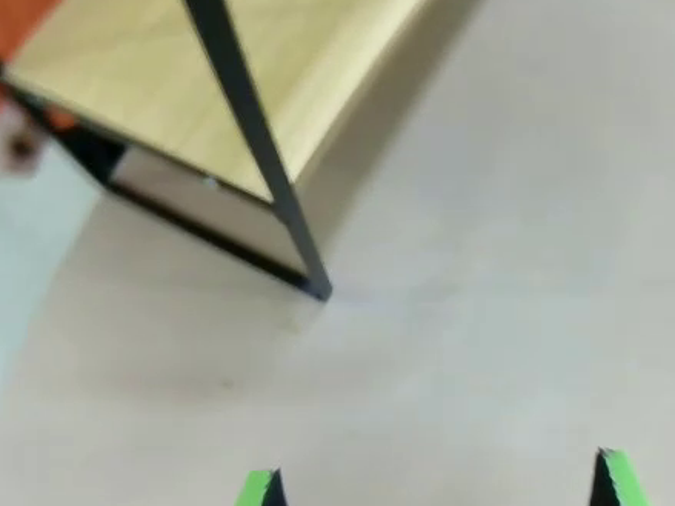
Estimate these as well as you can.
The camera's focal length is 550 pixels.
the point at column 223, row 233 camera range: 408 millimeters
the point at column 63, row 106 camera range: 265 millimeters
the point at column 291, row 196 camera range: 230 millimeters
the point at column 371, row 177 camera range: 413 millimeters
